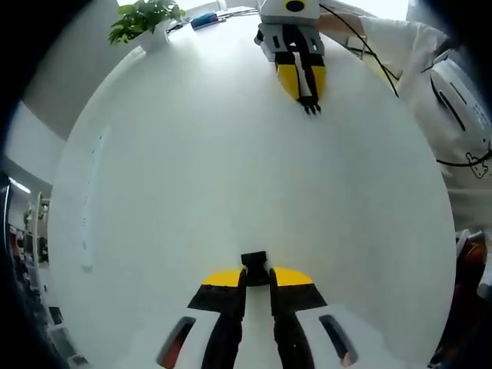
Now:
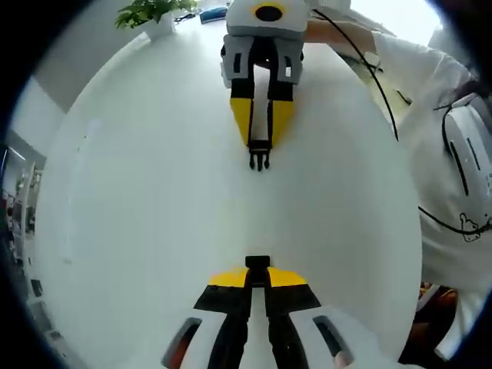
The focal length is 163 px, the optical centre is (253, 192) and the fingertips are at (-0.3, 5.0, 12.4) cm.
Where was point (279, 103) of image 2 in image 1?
[317, 68]
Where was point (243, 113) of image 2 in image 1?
[291, 76]
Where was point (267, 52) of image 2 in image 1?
[292, 37]
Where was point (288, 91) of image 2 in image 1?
[319, 60]
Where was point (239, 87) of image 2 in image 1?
[283, 58]
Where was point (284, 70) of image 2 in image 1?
[312, 46]
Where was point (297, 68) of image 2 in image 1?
[320, 44]
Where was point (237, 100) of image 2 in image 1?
[285, 66]
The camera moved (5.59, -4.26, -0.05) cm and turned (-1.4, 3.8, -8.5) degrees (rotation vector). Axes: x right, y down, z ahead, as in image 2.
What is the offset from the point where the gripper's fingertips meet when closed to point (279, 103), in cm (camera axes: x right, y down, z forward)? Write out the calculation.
Same point in image 1: (317, 68)
Lens distortion: too large to triangulate
Depth by eye ~ 14.9 cm
Right of the camera ~ 2.6 cm
Down from the camera ~ -9.2 cm
Offset = (right, down, depth) - fingertips = (2.6, -9.2, 14.9) - (-0.3, 5.0, 12.4) = (2.9, -14.2, 2.5) cm
Between the fingers? no
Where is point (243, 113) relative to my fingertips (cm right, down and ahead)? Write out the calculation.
Same point in image 1: (291, 76)
Lens distortion: too large to triangulate
Depth by eye ~ 14.9 cm
Right of the camera ~ -1.0 cm
Down from the camera ~ -7.9 cm
Offset = (right, down, depth) - fingertips = (-1.0, -7.9, 14.9) - (-0.3, 5.0, 12.4) = (-0.7, -12.9, 2.5) cm
Between the fingers? no
